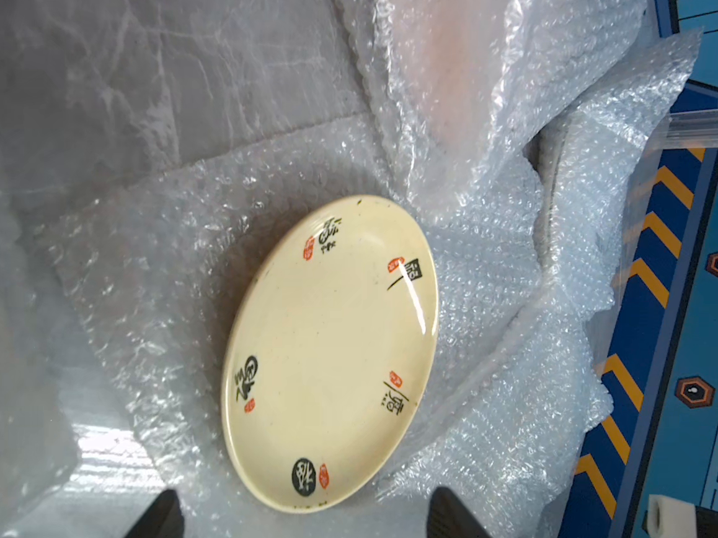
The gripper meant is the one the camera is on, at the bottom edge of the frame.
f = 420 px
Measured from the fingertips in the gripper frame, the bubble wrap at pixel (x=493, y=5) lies 7 cm right, 10 cm up and 13 cm forward.
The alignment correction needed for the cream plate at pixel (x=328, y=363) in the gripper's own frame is 1 cm right and 6 cm down.
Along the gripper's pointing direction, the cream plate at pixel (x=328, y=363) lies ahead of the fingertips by 12 cm.
